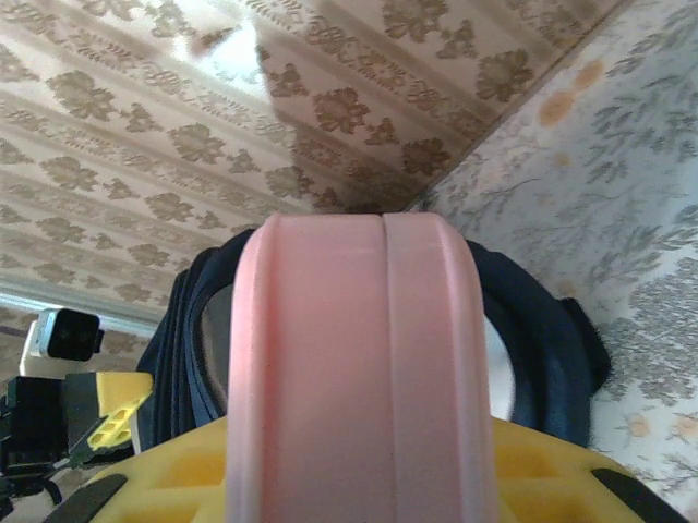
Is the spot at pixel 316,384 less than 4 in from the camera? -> Yes.
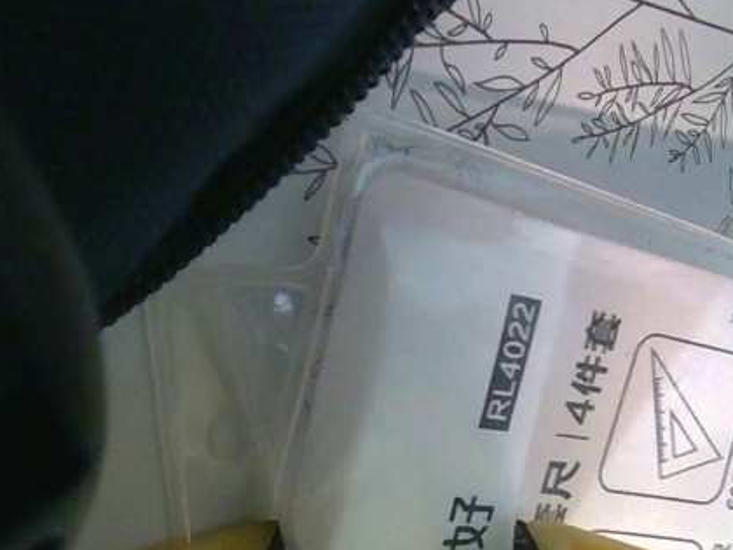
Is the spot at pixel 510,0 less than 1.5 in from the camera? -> No.
